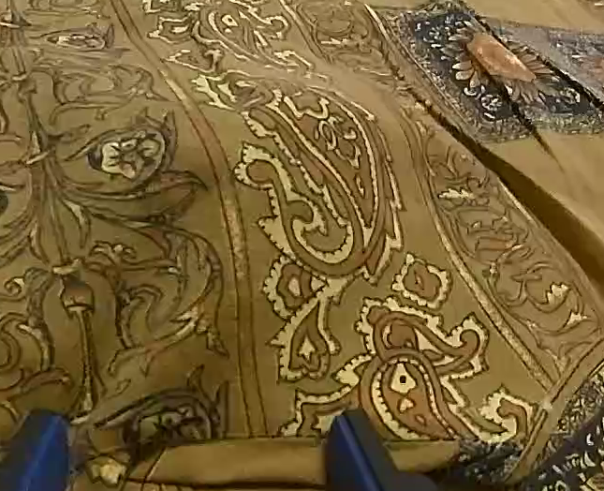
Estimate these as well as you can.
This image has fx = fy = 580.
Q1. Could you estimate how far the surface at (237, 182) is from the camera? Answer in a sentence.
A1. The scene depth at the surface at (237, 182) is 0.144 metres.

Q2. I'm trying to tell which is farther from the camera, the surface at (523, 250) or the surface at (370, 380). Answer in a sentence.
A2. As for the surface at (523, 250) and the surface at (370, 380), the farther away is the surface at (523, 250).

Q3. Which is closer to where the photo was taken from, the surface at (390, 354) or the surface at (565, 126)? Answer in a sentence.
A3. Comparing the surface at (390, 354) and the surface at (565, 126), the smaller distance from the camera belongs to the surface at (390, 354).

